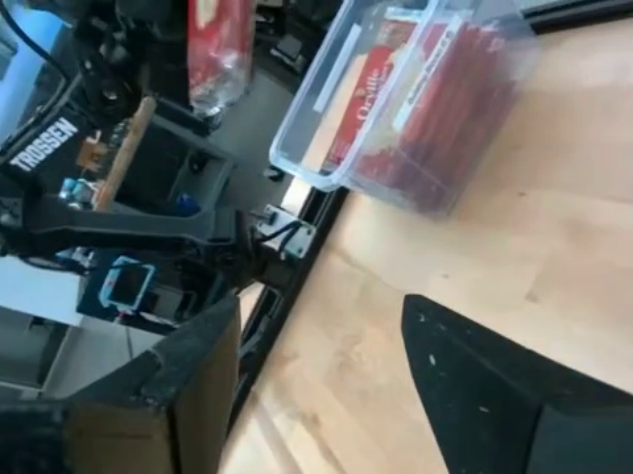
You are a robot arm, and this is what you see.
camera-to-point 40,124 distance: 39.6 cm
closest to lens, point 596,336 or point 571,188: point 596,336
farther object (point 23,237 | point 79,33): point 23,237
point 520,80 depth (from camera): 44.1 cm
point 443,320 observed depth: 9.0 cm
